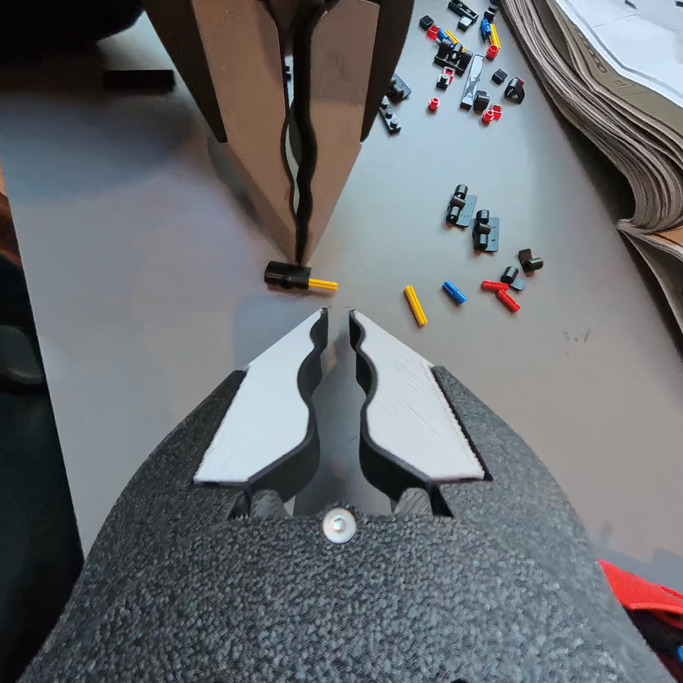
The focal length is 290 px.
Operator: I want to know how far the loose yellow axle at [415, 305] is from the camera. No need to be exact.
Robot: I'd estimate 6 in.
Operator: Range to the spot at pixel [559, 43]? No need to be exact.
Robot: Looks like 8 in.
Operator: Range to the spot at pixel [491, 265]? No need to be exact.
Robot: 7 in from the camera.
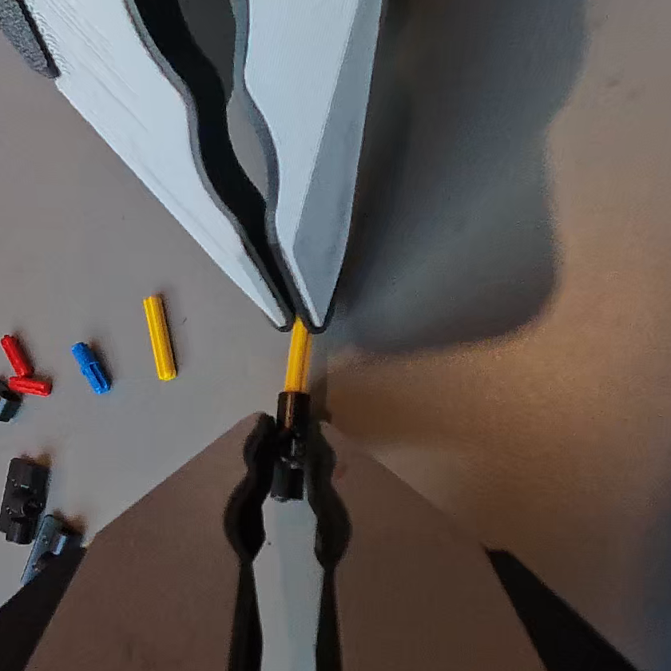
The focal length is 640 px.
Operator: I want to know how far the yellow axle at [299, 357] is from the camera. No need to be exact.
Robot: I'd estimate 6 in.
Operator: Range to the spot at pixel [618, 18]? No need to be exact.
Robot: Looks like 6 in.
Operator: Range to the spot at pixel [653, 101]? No need to be exact.
Robot: 6 in from the camera.
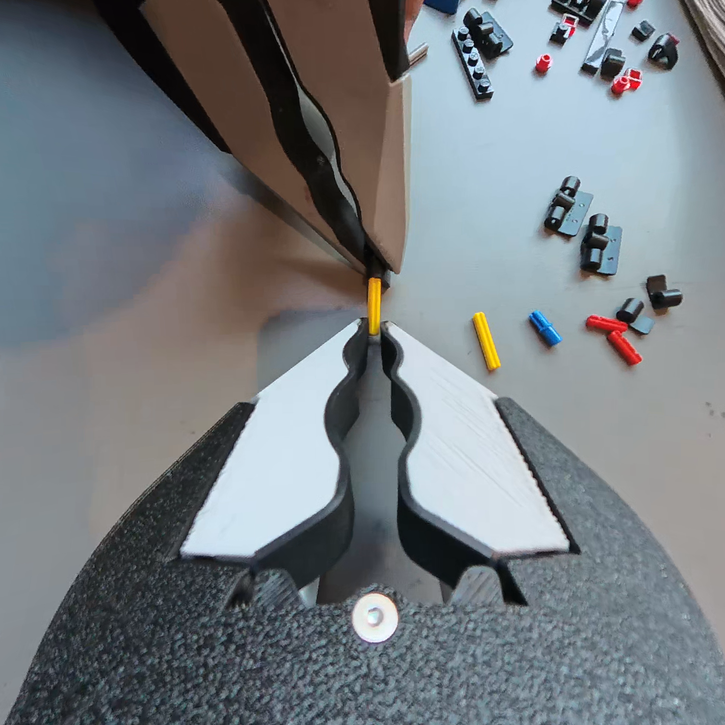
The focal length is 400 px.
Operator: I want to know how far the loose yellow axle at [486, 341] is from the camera. No need to be exact.
Robot: I'd estimate 6 in.
Operator: Range to the thin yellow axle at [374, 305]? No need to be exact.
Robot: Looks like 6 in.
Operator: Range to the blue pin at [545, 327]? No need to be exact.
Robot: 6 in from the camera.
